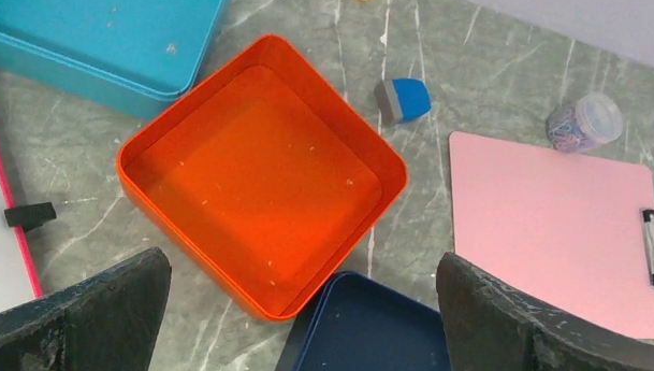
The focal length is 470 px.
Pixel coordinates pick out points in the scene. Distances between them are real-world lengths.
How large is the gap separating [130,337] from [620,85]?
2.332 ft

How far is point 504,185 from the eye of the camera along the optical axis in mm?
522

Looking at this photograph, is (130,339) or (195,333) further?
(195,333)

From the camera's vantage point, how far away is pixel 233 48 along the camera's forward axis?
17.96 inches

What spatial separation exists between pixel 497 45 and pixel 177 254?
0.45 metres

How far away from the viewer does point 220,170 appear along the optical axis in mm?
418

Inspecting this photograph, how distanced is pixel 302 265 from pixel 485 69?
331mm

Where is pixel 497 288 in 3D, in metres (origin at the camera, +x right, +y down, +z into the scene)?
(0.039, 0.024, 0.106)

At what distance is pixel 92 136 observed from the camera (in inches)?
15.37

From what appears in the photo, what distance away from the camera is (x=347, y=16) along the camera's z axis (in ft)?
1.68

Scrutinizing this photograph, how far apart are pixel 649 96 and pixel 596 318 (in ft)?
1.11

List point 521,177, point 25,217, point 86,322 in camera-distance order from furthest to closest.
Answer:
point 521,177
point 25,217
point 86,322

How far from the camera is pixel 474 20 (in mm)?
576

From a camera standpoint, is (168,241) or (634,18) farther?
(634,18)

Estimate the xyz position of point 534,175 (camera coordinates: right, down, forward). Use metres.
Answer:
(0.241, -0.011, 0.541)

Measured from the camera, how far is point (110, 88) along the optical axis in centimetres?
36.8

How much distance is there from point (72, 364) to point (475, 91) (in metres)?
0.53

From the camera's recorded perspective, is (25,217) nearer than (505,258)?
Yes

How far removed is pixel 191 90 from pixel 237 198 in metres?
0.10

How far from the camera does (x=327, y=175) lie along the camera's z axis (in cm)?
45.1

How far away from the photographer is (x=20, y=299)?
0.31 metres

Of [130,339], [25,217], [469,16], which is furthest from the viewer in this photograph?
[469,16]

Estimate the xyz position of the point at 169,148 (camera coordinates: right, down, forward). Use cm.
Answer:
(-13.9, -3.2, 40.7)
